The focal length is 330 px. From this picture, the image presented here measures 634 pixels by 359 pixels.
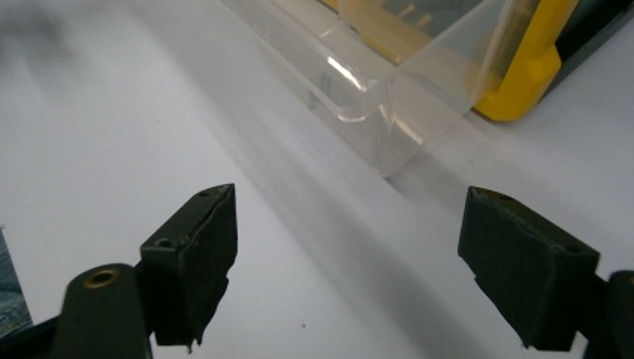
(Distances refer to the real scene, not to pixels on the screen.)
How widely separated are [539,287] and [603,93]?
189 mm

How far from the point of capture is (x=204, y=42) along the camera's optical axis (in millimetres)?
289

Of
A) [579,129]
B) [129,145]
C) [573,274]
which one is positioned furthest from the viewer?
[129,145]

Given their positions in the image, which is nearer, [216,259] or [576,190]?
[216,259]

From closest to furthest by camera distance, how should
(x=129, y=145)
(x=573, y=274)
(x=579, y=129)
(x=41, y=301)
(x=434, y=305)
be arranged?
1. (x=573, y=274)
2. (x=434, y=305)
3. (x=579, y=129)
4. (x=41, y=301)
5. (x=129, y=145)

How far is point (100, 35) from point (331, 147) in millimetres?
285

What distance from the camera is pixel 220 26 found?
294 millimetres

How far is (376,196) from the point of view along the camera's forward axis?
0.19 meters

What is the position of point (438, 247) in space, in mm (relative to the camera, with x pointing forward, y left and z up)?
(174, -66, -37)

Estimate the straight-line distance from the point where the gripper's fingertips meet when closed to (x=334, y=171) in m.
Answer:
0.10

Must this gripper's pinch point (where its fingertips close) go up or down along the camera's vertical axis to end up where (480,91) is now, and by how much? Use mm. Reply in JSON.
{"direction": "up", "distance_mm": 55}

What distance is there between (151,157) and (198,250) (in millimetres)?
200

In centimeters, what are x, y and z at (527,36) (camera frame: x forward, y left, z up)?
(14.9, -9.7, 6.6)

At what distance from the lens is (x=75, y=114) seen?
0.28 m

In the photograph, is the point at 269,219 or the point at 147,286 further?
the point at 269,219

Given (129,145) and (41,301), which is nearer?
(41,301)

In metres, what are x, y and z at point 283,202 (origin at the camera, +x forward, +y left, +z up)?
(0.205, 0.021, -0.015)

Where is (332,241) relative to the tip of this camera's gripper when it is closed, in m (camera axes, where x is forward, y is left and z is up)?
(0.075, -0.001, -0.029)

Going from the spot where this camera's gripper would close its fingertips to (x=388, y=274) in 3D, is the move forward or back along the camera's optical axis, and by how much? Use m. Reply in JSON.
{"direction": "forward", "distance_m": 0.061}

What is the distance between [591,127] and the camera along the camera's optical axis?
18.4 centimetres

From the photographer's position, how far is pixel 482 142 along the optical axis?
194 millimetres

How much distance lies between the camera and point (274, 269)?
7.39 inches

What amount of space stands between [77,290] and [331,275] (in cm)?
13.4

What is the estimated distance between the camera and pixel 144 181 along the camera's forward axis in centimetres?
23.5

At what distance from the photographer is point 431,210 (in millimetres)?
183

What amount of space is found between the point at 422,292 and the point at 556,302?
10.6cm

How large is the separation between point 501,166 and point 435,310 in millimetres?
90
